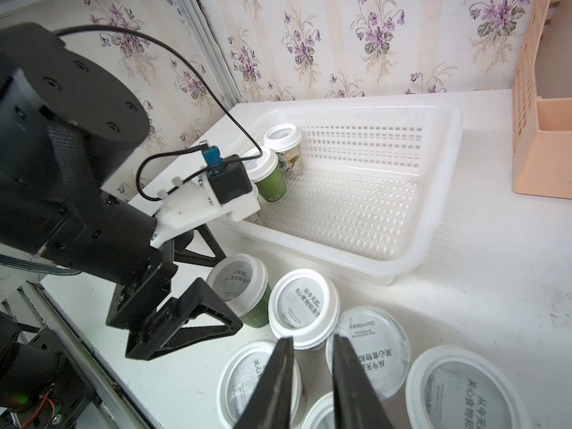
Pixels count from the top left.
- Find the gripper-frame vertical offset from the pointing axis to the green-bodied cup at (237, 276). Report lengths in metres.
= 0.106 down
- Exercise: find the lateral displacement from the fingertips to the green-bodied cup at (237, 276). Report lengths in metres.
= 0.086 left
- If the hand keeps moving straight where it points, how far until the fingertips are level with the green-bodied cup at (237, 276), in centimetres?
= 16.3
